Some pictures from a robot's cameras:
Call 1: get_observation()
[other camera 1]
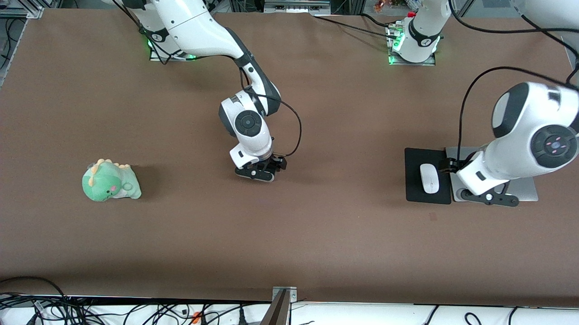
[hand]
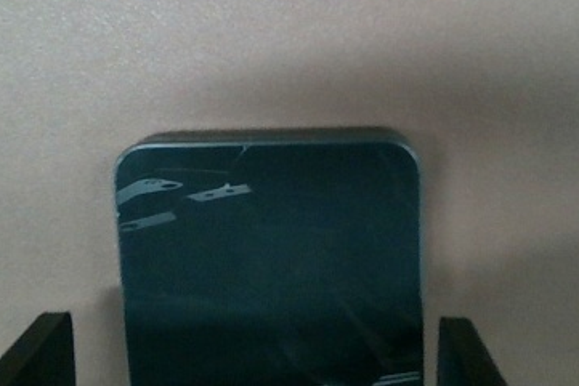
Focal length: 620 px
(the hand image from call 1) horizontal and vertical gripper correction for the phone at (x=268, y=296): Right by 0.3 centimeters and up by 1.6 centimeters.
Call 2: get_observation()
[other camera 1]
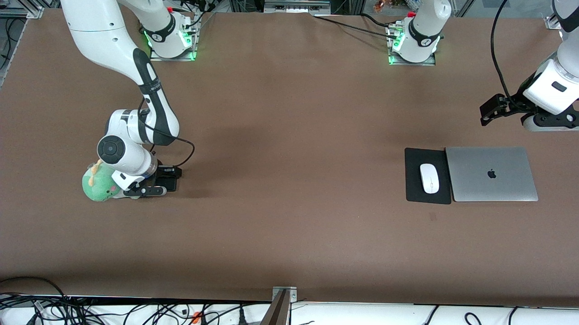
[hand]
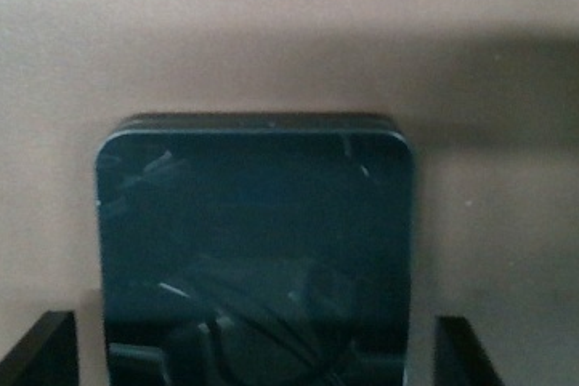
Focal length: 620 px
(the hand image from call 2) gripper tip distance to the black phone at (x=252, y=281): 3.1 centimeters.
